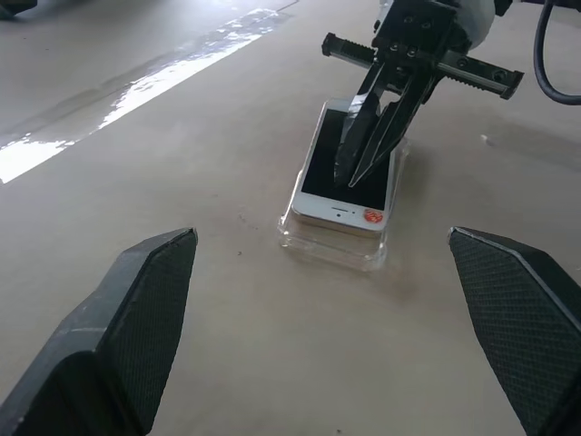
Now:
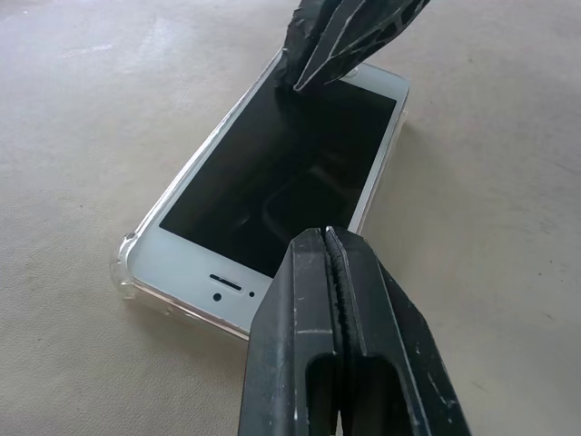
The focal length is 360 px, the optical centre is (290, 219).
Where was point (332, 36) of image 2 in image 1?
moved
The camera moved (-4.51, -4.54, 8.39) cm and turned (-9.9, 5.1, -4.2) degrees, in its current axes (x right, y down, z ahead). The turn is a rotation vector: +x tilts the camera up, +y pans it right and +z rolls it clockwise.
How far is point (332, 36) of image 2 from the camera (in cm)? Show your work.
Same point in image 1: it moved, so can't triangulate
Depth by eye ≈ 11.7 cm
